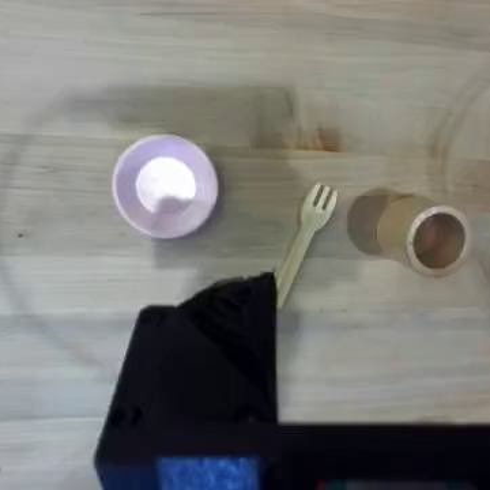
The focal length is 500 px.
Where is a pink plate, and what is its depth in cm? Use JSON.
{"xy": [165, 178], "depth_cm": 38.6}
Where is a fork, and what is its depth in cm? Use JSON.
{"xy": [319, 203], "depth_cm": 42.0}
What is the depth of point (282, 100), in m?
0.398
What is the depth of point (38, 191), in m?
0.374
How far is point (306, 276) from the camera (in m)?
0.431
